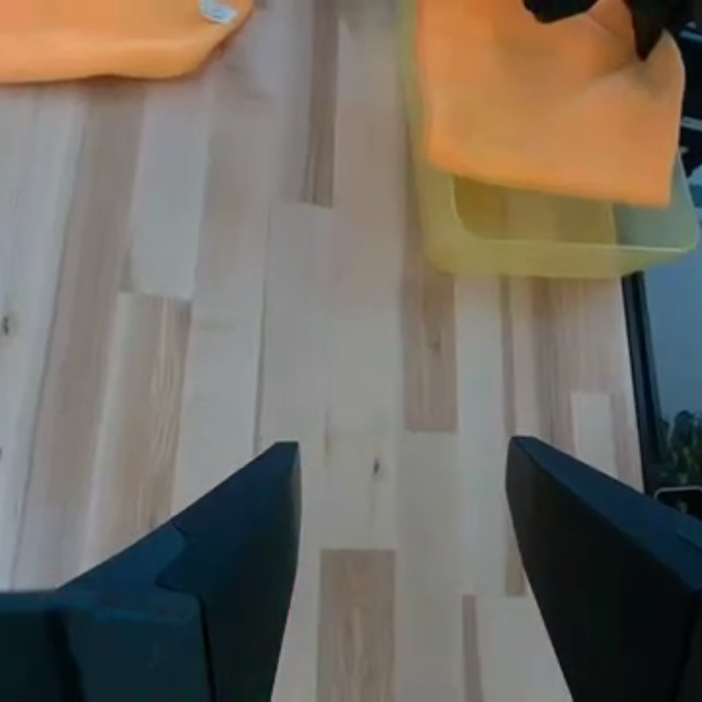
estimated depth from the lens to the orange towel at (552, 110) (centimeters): 39.2
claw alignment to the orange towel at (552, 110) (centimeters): right 11.9 / up 6.7
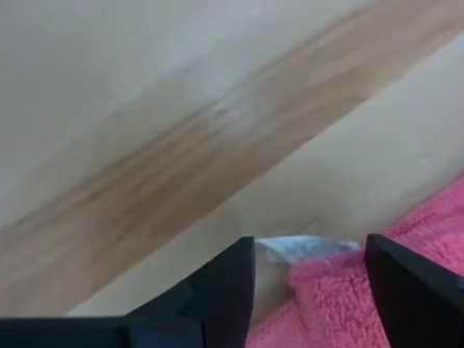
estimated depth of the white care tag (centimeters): 11.3
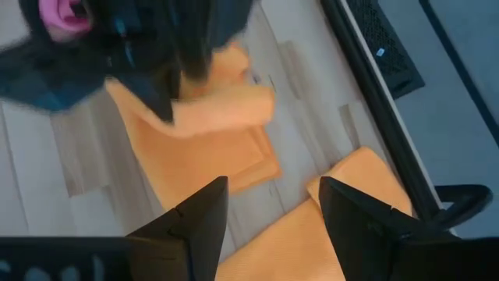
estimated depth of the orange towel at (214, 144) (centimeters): 31.9
